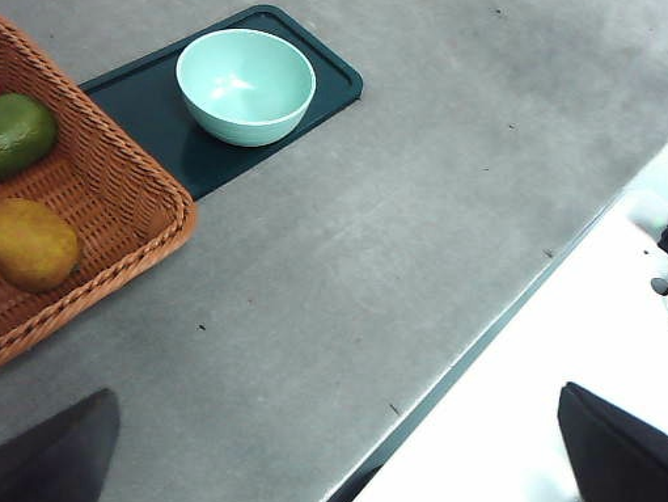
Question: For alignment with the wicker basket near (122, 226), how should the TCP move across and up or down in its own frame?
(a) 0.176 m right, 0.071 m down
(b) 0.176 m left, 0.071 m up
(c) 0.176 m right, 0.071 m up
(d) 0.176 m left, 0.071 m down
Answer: (d)

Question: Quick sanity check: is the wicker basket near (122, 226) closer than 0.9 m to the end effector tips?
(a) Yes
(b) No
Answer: (a)

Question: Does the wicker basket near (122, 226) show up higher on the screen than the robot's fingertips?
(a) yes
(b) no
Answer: (a)

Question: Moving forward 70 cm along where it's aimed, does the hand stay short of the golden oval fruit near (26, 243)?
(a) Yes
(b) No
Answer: (b)

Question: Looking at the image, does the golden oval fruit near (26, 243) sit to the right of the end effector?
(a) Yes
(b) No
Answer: (b)

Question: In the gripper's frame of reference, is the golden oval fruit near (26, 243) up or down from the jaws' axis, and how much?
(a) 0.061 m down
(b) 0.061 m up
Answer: (a)

